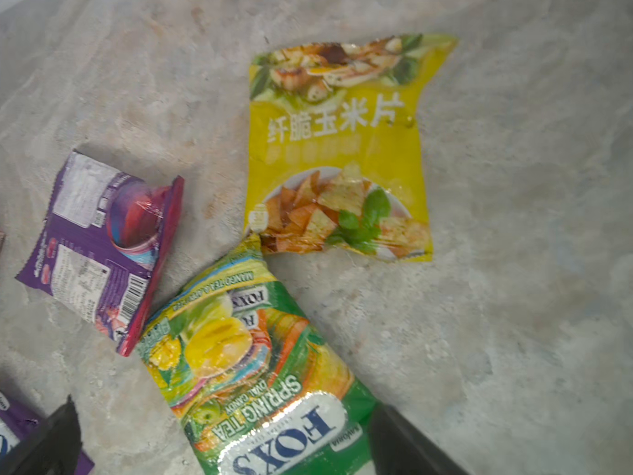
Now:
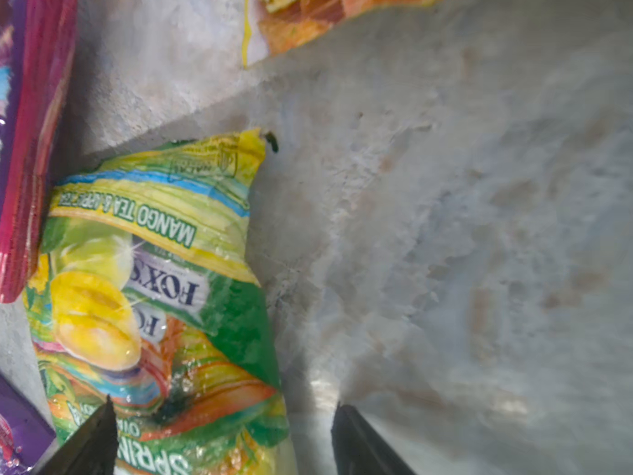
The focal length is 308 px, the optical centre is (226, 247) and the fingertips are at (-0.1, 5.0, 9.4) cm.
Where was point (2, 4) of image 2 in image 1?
[152, 227]
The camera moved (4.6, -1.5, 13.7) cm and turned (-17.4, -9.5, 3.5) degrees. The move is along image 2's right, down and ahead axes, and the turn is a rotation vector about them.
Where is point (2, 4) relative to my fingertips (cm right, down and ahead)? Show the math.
Same point in image 1: (152, 227)
Lens distortion: small
Without the rotation = (152, 227) rotated by (17.4, 9.5, -3.5) degrees = (198, 133)
Parallax in x = 198 - 2 = 196 px
Pixels from centre = 198 - 226 = -28 px
Depth = (focal length * move right - pixels from centre * move ahead) / parallax = (308 * 4.6 - (-28) * 13.7) / 196 = (1416.8 - (-383.6)) / 196 = 1800.4 / 196 = 9.2 cm
Right of the camera ~ -6.7 cm
Down from the camera ~ -6.8 cm
From the fingertips = (right, down, depth) - fingertips = (-6.7, -6.8, 9.2) - (-0.1, 5.0, 9.4) = (-6.6, -11.8, -0.2) cm
Would the fingertips close on that exact spot? no
